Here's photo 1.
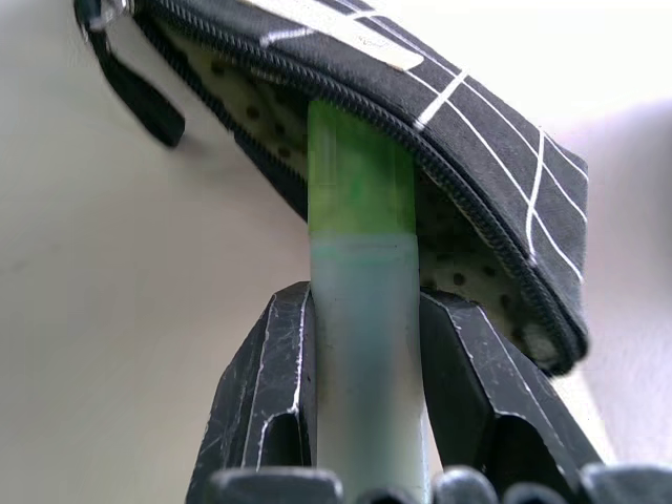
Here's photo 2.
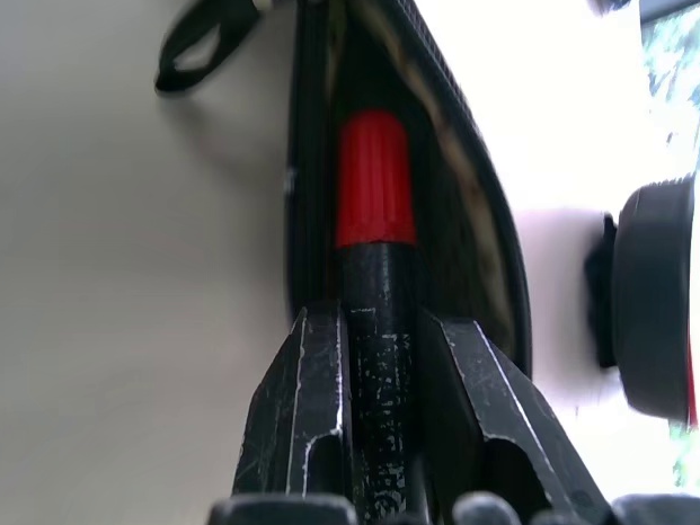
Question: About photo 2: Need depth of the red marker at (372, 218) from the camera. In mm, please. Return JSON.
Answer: {"estimate_mm": 101}

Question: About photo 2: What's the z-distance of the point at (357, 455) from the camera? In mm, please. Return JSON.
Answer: {"estimate_mm": 79}

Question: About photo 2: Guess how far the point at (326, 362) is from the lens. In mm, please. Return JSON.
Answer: {"estimate_mm": 68}

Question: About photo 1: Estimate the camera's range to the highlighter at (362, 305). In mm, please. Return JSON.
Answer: {"estimate_mm": 86}

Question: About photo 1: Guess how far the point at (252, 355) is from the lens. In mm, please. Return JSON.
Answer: {"estimate_mm": 66}

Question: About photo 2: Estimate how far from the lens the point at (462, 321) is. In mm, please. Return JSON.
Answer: {"estimate_mm": 81}

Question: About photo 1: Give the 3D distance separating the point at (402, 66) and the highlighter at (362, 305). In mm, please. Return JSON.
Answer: {"estimate_mm": 54}

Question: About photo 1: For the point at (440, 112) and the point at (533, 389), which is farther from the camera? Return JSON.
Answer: {"estimate": "point at (440, 112)"}

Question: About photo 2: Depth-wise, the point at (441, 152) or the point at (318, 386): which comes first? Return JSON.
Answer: {"estimate": "point at (318, 386)"}

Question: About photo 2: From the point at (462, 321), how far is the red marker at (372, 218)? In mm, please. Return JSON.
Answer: {"estimate_mm": 33}

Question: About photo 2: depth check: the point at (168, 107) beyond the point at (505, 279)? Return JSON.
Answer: {"estimate": true}

